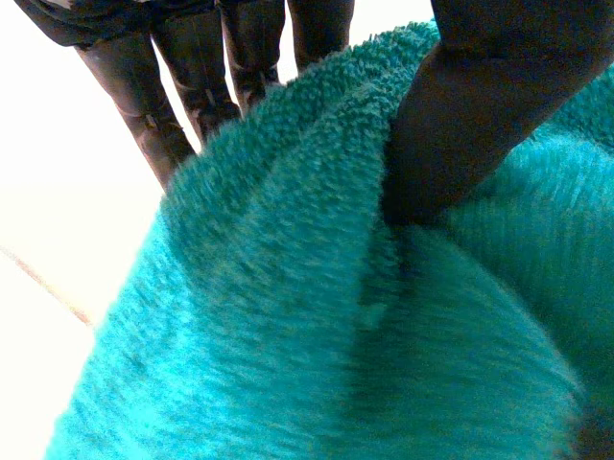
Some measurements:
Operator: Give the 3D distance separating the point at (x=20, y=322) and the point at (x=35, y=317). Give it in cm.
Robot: The distance is about 1.5cm.
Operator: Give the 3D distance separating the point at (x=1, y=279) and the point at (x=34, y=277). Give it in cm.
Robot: The distance is about 3.4cm.
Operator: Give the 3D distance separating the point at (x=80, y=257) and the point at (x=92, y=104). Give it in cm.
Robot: The distance is about 17.3cm.
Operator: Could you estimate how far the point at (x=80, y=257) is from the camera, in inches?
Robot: Close to 16.6in.
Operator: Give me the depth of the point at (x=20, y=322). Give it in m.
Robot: It's roughly 0.354m from the lens.
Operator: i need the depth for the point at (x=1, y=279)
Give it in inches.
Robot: Approximately 14.6in.
